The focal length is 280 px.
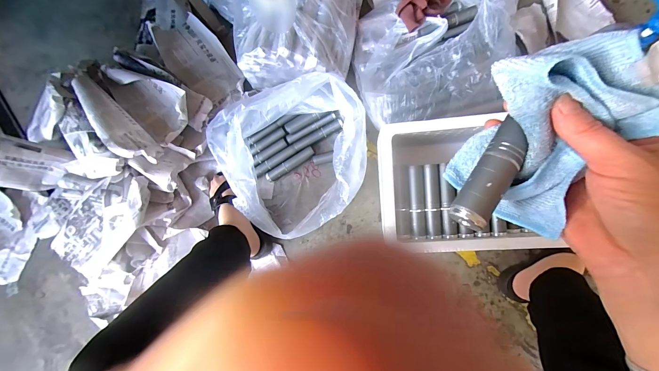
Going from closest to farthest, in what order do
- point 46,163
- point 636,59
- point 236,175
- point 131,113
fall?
point 636,59
point 236,175
point 131,113
point 46,163

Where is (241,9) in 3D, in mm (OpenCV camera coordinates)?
(-198, -397, 629)

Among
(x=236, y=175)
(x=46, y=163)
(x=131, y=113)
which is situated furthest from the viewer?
(x=46, y=163)

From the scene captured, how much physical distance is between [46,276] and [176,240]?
365mm

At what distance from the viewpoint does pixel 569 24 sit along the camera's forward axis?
65.1 cm

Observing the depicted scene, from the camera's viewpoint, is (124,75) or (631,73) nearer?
(631,73)

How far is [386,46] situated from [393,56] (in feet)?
0.09

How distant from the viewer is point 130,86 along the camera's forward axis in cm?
65.6

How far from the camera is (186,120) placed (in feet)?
2.10

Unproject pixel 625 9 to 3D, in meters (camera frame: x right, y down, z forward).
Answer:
(0.663, -0.395, 0.623)

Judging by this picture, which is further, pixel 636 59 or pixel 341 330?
pixel 341 330

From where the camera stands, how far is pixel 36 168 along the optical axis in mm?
698

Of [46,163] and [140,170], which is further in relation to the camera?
[46,163]

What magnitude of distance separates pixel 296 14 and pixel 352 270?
573mm

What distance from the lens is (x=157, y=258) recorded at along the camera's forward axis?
661 millimetres

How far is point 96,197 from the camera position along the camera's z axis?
625mm

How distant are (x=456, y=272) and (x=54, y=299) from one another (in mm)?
959

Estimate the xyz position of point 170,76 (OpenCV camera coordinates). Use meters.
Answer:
(-0.390, -0.269, 0.684)

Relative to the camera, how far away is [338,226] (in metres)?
0.66

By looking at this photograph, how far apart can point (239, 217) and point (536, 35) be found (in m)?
0.71

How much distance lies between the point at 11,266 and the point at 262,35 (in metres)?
0.86

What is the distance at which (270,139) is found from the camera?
689mm

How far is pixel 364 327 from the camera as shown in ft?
2.02
